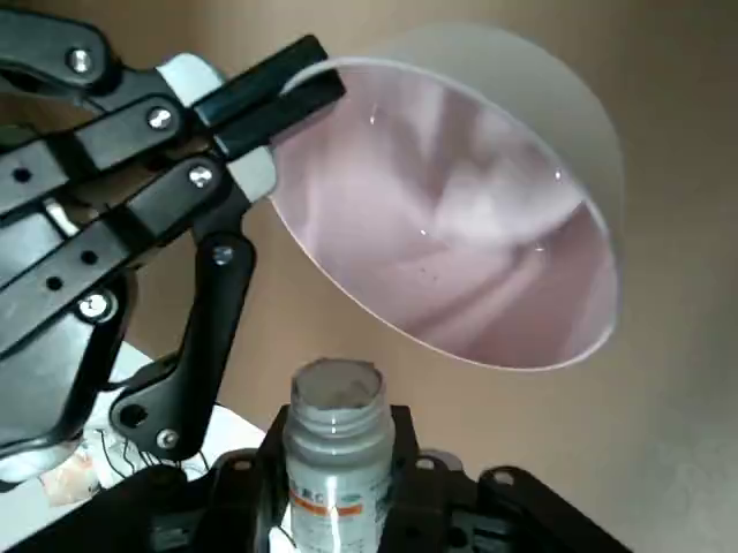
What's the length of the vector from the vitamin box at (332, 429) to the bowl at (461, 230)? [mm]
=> 120
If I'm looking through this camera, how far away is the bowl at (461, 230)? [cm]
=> 20.5
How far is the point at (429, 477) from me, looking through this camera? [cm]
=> 10.2
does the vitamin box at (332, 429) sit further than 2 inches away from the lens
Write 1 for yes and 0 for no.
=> 1
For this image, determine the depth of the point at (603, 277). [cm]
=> 13.6
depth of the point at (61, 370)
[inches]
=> 4.2
